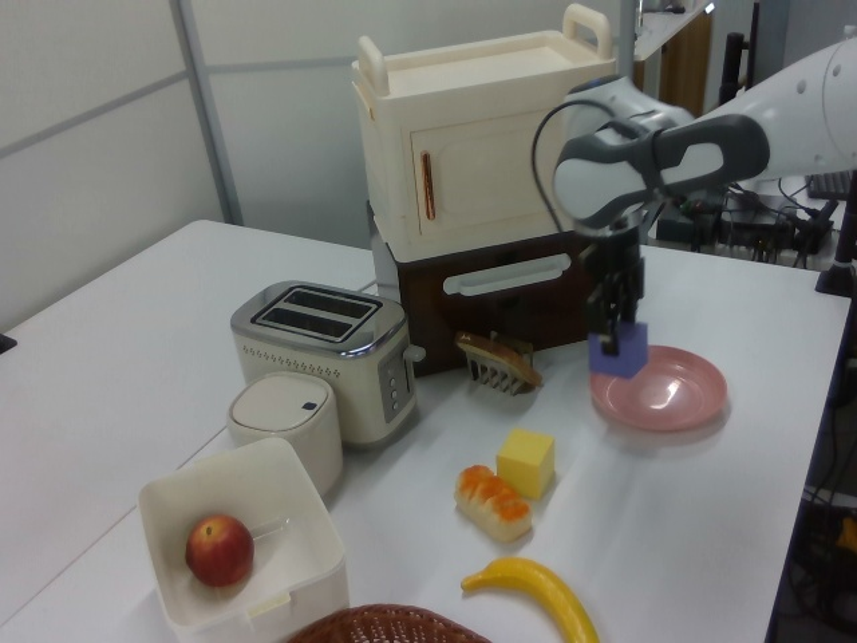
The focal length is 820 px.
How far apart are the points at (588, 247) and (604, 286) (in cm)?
5.4
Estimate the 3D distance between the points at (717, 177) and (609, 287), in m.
0.311
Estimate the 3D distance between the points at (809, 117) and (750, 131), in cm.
4.7
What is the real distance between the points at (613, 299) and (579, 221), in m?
0.117
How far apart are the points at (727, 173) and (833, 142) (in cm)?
9.0
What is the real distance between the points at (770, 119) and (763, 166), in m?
0.041
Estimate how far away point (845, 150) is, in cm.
67.6
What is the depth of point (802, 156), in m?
0.708
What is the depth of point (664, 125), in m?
0.884
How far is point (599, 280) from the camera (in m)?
1.046
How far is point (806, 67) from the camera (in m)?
0.696
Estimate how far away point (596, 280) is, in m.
1.048
